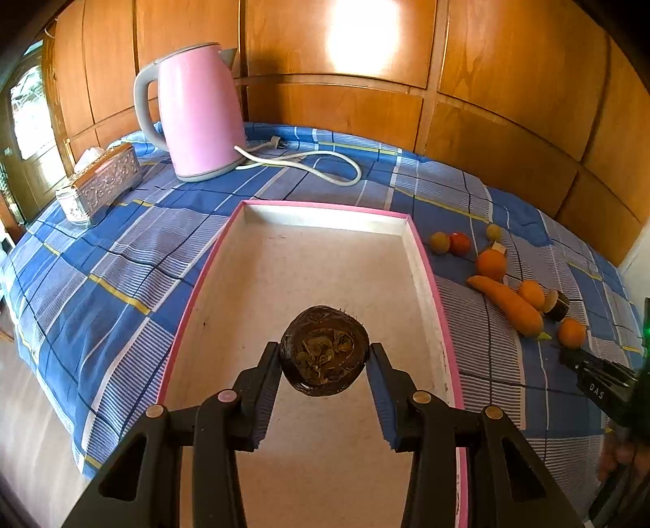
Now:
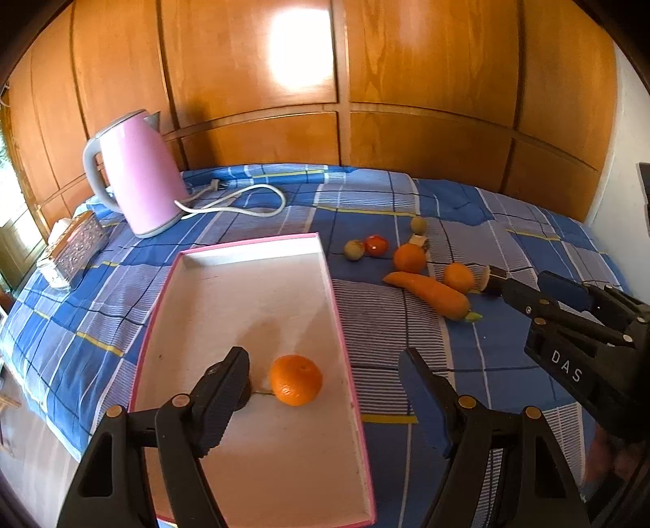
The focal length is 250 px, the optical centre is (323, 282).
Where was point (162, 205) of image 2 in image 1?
[218, 149]
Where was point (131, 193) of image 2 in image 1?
[184, 130]
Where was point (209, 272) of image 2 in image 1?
[275, 231]
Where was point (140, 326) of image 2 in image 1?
[177, 280]
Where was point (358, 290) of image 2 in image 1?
[444, 286]
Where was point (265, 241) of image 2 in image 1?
[349, 210]
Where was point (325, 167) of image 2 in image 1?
[399, 151]
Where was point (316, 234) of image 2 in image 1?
[407, 216]
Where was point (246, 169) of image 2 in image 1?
[314, 132]
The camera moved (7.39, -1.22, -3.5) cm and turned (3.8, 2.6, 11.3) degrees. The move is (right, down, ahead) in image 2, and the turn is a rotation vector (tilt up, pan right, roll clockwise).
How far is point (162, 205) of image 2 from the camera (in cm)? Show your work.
Same point in image 1: (218, 149)
Lens distortion: too large to triangulate
Estimated depth ≈ 37.7 cm
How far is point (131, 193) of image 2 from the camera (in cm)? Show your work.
Same point in image 1: (184, 130)
Lens distortion: too large to triangulate
Estimated depth ≈ 33.1 cm
